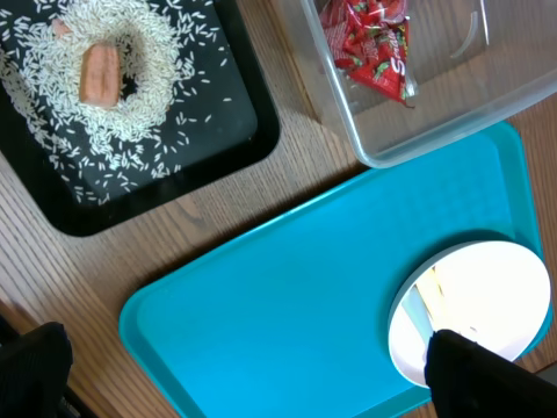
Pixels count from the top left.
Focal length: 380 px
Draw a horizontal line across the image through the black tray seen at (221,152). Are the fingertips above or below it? Below
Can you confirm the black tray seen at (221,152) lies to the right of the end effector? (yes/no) No
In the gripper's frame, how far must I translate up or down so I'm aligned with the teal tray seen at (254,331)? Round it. 0.21 metres down
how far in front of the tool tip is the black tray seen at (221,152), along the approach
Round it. 0.23 metres
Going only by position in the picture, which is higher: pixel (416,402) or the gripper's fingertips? The gripper's fingertips
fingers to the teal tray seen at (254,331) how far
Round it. 0.30 metres
